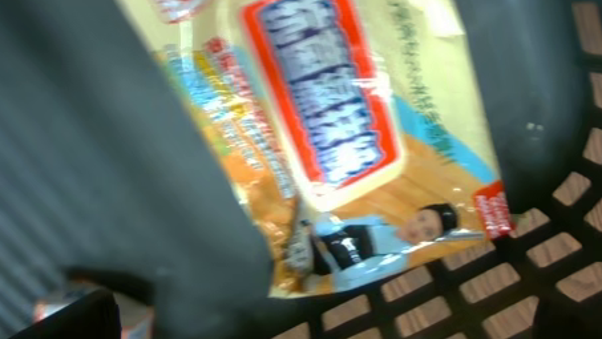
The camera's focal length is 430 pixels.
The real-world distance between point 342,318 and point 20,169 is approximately 17.8 centimetres.
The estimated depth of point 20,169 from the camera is 21.5 centimetres.
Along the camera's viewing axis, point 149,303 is 24.9 centimetres out.
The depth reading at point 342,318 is 22.9 centimetres.
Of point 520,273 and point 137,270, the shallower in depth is point 520,273.
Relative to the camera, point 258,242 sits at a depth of 23.9 centimetres.
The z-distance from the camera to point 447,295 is 20.8 centimetres.
